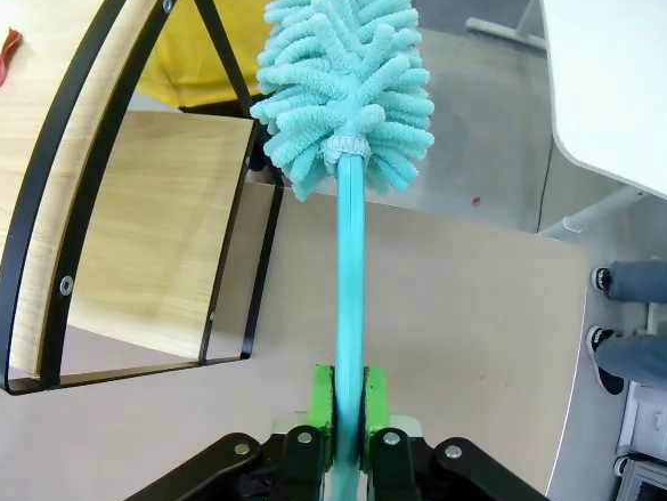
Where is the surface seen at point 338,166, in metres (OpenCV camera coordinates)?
(0.002, -0.031, 0.151)

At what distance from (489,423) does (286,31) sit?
409 millimetres

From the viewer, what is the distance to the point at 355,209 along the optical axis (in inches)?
5.76

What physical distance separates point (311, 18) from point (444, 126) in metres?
1.308

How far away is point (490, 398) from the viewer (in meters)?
0.403

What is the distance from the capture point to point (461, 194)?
4.225ft

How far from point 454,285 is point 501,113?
3.703ft

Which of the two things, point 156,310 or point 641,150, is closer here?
point 156,310

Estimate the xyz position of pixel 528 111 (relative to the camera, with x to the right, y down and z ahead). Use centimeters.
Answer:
(69.3, -49.7, 131.8)

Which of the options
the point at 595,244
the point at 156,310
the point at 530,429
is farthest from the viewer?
the point at 595,244

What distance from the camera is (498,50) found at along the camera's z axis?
1.380m

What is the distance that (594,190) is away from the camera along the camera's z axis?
1242mm

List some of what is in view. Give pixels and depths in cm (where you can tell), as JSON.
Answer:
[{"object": "shelf rail", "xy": [74, 203]}, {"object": "duster", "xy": [341, 78], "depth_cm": 15.2}]

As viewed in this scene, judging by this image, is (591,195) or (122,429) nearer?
(122,429)

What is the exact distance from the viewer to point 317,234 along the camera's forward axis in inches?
18.54

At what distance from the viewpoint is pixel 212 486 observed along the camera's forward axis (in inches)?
3.47

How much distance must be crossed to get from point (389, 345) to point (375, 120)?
1.066 ft

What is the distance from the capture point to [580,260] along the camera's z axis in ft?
1.370
